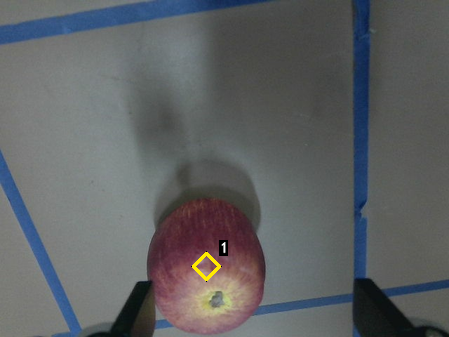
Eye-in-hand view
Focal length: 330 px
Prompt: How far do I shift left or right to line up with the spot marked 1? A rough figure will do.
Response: Left: 2 cm

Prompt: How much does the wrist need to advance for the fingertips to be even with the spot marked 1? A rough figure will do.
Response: 2 cm

